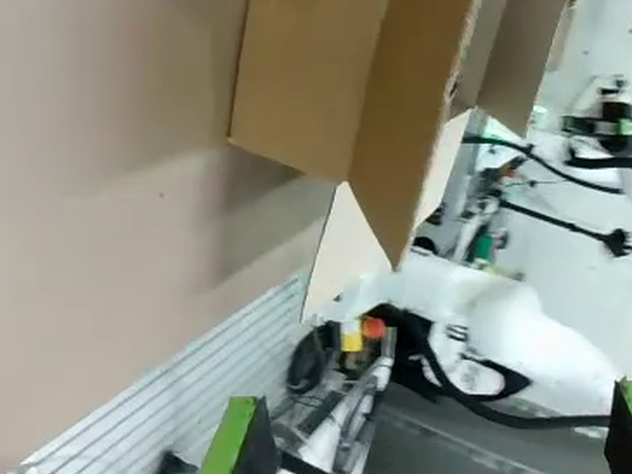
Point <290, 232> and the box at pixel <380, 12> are 29.6 cm apart.
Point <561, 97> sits 318.4 cm from the camera.
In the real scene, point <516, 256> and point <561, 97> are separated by 97.6 cm, point to point.
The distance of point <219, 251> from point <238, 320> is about 40.7 cm.
